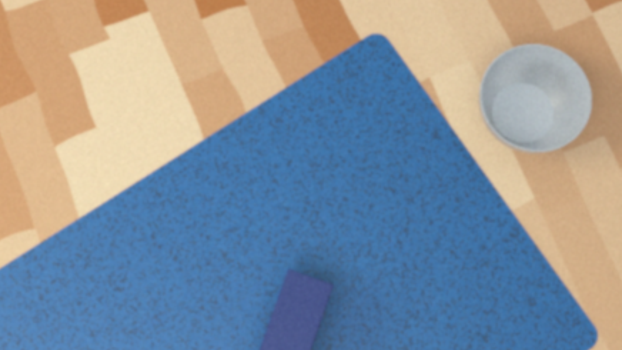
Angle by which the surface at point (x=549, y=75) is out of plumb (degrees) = 32
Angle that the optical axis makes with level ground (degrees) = 75
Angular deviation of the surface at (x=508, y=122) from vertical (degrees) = 90
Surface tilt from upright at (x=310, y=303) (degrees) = 90
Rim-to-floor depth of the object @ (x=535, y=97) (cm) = 3.6
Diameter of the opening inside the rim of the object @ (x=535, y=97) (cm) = 8.3
